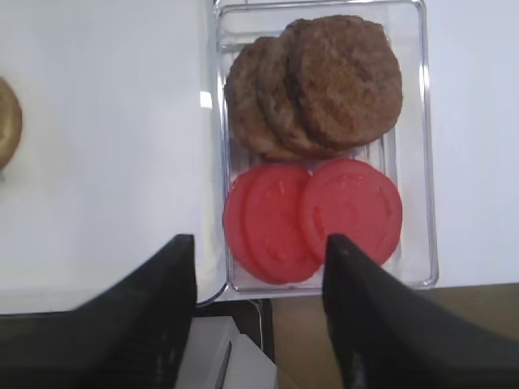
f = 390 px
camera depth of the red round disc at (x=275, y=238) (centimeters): 25
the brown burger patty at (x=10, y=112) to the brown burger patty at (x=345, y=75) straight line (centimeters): 24
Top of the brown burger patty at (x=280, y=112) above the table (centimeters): 6
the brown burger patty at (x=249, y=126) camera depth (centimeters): 25
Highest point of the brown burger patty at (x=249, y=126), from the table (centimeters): 6
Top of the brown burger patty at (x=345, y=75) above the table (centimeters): 6
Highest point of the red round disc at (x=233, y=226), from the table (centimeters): 6
